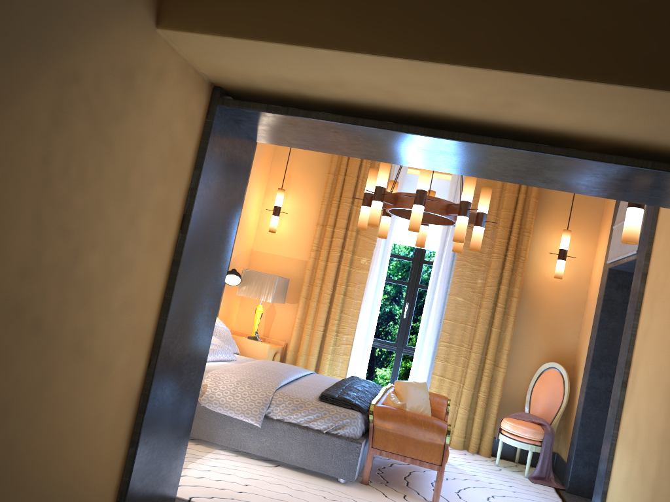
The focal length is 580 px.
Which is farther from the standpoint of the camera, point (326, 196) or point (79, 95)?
point (326, 196)

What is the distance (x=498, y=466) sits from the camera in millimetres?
5877

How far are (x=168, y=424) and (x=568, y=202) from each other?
17.0 feet

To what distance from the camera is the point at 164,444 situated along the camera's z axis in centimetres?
292

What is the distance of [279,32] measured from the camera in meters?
2.13

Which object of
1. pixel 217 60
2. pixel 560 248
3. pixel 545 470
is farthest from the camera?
pixel 560 248

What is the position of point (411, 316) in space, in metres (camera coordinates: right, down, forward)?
(0.91, 0.64, 6.93)

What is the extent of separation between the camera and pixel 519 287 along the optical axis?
6.29 m

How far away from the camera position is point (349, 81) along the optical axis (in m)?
2.34

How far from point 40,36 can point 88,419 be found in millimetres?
1425

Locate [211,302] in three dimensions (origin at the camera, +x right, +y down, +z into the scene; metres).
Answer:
(-0.67, 0.21, 3.14)

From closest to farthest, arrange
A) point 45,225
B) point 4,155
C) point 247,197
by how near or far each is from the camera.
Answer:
point 4,155 → point 45,225 → point 247,197

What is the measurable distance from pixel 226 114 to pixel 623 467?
367 cm

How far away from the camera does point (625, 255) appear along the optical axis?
5004mm

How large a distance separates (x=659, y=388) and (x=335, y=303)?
11.7ft

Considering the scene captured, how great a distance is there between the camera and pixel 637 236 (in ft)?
10.6

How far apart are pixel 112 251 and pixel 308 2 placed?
1.19 m

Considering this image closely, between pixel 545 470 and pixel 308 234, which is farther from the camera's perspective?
pixel 308 234

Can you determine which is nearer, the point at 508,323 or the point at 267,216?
the point at 508,323

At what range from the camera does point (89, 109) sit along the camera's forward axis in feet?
6.39

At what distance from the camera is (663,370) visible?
380 centimetres

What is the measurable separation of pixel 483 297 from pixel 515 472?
1.82 m

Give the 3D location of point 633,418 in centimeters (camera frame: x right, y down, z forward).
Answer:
(215, 112, 417)
